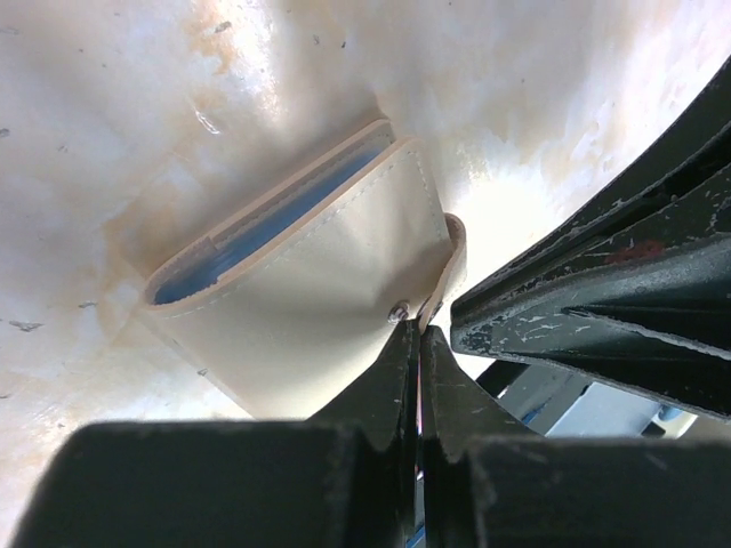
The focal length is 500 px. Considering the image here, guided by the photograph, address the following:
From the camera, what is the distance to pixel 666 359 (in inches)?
4.88

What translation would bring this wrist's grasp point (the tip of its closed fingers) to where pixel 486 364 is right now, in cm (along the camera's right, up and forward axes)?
(4.9, -2.9, 11.1)

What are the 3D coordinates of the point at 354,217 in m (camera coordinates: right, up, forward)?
(-0.002, 0.014, 0.121)

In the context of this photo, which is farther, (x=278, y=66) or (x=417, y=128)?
(x=417, y=128)

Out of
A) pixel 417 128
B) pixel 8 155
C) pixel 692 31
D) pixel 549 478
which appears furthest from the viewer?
pixel 692 31

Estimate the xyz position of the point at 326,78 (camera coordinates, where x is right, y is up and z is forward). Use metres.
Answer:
(-0.009, 0.047, 0.120)

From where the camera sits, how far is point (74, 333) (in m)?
0.12

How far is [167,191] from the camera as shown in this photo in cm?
11.2

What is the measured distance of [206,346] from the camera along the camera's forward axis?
0.396ft

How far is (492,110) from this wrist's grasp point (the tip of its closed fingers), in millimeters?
80

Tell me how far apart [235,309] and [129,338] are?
29 millimetres

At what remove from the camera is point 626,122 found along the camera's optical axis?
22.1cm

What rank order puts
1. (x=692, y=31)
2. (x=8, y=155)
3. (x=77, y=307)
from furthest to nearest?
(x=692, y=31) → (x=77, y=307) → (x=8, y=155)

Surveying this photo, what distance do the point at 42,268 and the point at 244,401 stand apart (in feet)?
0.19

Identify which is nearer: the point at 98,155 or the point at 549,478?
the point at 549,478

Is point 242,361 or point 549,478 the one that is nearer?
point 549,478

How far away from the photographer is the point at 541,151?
0.625 feet

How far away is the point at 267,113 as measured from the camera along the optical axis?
0.383 feet

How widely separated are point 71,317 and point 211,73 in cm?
6.1

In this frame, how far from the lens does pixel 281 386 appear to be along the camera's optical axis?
0.14 m

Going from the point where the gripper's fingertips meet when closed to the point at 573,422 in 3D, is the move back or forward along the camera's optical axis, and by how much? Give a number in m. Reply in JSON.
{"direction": "forward", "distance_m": 0.273}

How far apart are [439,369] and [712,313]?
67mm

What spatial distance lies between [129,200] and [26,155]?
0.02 meters

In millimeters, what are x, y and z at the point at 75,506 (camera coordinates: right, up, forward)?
(-18, -15, 33)

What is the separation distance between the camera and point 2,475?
0.12 metres

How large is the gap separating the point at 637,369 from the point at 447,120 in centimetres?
9.2

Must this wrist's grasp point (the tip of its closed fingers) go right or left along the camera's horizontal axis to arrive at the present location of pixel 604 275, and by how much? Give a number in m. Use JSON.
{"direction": "right", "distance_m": 0.036}
